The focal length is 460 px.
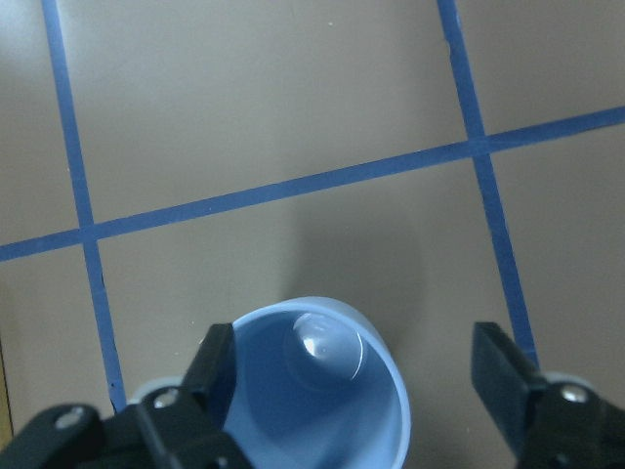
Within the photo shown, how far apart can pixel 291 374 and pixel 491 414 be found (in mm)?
147

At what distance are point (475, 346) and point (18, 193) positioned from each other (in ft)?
0.938

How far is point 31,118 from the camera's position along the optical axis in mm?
289

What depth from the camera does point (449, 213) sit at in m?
0.259

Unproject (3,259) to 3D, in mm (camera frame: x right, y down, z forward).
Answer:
(-200, 17, 286)

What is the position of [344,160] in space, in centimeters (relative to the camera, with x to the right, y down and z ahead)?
(1.4, -4.2, 26.7)

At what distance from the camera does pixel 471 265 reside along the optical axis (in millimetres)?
256

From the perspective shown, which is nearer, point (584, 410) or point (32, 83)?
point (584, 410)

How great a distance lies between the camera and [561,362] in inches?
9.78

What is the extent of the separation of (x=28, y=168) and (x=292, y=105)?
0.564 ft

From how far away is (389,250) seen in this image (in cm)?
26.1

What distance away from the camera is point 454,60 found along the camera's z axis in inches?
10.35

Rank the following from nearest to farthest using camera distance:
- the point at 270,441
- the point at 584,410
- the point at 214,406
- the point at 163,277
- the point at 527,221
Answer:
the point at 584,410 < the point at 214,406 < the point at 270,441 < the point at 527,221 < the point at 163,277

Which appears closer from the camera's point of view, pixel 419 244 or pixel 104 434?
pixel 104 434

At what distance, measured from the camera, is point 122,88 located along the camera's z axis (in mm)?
284

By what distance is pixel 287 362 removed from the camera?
0.852ft

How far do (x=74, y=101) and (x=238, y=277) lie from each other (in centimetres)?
15.3

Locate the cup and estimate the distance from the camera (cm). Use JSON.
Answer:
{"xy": [321, 411], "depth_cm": 24.1}
